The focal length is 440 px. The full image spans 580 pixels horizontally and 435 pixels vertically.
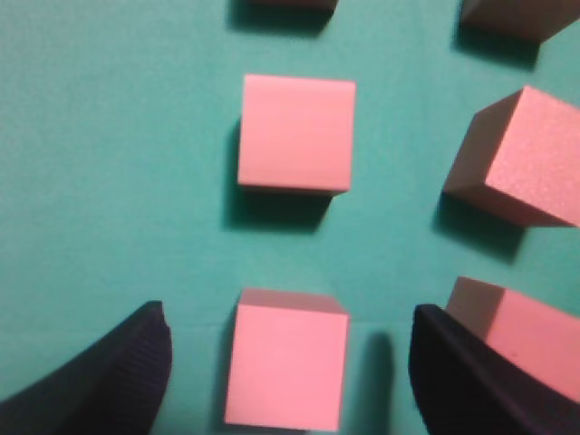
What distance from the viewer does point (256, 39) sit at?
149 millimetres

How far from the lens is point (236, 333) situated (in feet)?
0.38

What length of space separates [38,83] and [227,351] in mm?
106

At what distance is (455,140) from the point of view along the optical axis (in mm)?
151

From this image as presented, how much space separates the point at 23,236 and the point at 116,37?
0.07 m

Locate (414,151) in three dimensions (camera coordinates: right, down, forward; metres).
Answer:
(0.041, -0.017, 0.151)

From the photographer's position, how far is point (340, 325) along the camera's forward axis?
0.12 metres

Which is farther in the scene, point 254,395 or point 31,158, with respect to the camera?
point 31,158

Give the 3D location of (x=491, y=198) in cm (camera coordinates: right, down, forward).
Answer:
(5.9, -0.1, 13.3)

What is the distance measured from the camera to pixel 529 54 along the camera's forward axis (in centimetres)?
15.5

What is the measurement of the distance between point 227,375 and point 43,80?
113 millimetres

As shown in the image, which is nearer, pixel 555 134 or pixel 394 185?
pixel 555 134

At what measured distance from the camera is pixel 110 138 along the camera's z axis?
14.5cm

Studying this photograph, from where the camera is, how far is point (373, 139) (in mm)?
150

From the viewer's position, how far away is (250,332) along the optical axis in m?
0.12

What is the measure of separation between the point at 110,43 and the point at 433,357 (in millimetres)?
134

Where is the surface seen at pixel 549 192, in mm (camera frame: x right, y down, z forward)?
(70, -2, 123)

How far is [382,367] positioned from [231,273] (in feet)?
0.19

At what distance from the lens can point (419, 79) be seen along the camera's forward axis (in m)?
0.15
